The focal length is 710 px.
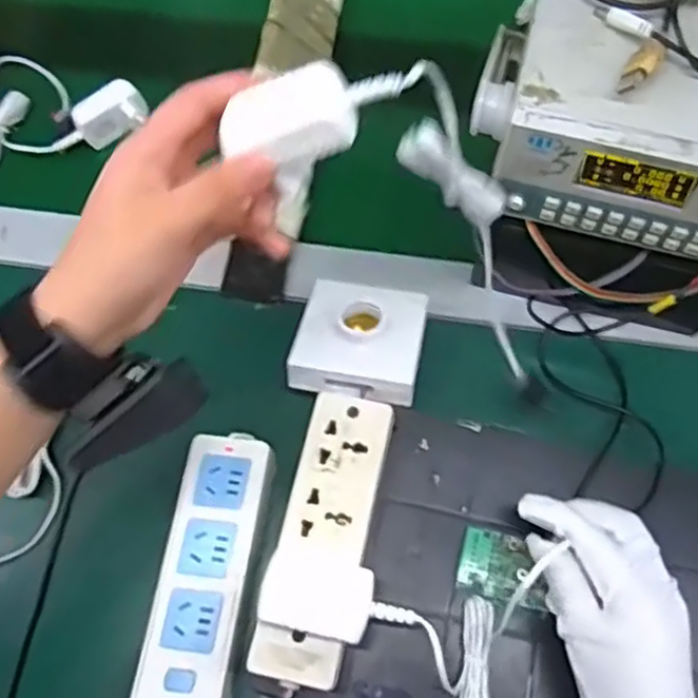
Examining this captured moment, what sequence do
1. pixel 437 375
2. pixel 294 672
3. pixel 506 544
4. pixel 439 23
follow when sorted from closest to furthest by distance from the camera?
pixel 294 672
pixel 506 544
pixel 437 375
pixel 439 23

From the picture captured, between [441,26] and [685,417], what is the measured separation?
490 mm

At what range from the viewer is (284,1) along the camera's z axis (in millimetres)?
627

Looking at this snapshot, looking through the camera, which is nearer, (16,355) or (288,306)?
(16,355)

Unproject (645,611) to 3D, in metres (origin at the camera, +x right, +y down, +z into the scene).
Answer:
(0.160, 0.140, 0.387)

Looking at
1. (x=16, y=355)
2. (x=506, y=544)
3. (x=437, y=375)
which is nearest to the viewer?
(x=16, y=355)

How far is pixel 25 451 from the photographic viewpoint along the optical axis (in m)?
0.350

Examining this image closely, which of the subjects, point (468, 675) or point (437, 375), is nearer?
point (468, 675)

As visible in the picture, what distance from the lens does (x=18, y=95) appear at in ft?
2.116

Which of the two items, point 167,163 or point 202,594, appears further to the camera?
point 202,594

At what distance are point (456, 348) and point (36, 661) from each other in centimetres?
34.3

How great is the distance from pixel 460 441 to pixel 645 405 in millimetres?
348

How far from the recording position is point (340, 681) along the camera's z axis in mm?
450

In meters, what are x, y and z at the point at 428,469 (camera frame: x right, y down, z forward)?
(0.055, 0.082, 0.495)

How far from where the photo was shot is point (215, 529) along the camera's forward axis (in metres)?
0.480

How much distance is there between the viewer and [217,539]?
47.7 centimetres

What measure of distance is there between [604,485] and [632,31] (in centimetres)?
28.9

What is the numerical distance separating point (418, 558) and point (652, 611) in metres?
0.149

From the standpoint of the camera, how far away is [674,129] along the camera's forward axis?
364 mm

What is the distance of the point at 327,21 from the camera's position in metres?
0.645

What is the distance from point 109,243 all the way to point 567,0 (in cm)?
29.4

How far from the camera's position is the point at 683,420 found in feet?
2.348

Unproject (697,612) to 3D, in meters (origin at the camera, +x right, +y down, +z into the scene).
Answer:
(0.222, 0.166, 0.455)
